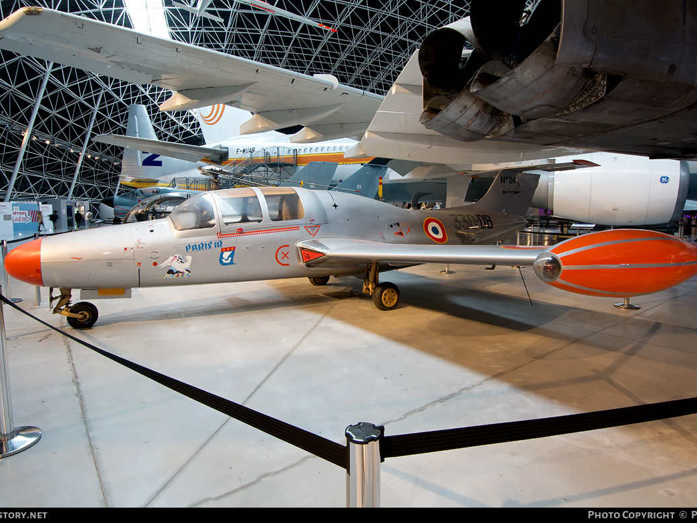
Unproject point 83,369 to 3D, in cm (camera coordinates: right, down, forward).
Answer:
(-281, 115, 431)

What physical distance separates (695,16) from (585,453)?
3.25 metres

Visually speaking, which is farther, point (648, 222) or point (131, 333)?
point (648, 222)

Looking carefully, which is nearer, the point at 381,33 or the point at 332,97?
the point at 332,97

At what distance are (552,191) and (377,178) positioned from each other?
766 centimetres

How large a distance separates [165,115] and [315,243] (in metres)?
56.4

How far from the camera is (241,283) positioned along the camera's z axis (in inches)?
361

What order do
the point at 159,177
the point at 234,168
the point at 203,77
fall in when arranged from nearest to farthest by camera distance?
the point at 203,77 → the point at 234,168 → the point at 159,177

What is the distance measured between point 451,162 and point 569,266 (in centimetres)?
360

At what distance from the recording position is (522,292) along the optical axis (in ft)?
25.8

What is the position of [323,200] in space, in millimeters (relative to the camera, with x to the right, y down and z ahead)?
(-441, -1106, 7128)

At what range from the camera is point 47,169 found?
48004 mm

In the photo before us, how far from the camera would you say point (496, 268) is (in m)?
10.7

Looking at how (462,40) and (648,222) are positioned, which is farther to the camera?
(648,222)

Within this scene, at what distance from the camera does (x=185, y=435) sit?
9.97 ft

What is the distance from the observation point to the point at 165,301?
23.9 ft

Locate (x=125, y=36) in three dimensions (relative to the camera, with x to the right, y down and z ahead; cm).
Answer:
(-337, -341, 612)

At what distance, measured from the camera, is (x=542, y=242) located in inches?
638

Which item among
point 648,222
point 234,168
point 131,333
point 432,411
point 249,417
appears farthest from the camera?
point 234,168

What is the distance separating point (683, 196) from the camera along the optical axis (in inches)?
371

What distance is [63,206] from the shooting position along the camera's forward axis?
983 inches

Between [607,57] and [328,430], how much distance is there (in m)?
3.44

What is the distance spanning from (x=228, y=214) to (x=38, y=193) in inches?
2186
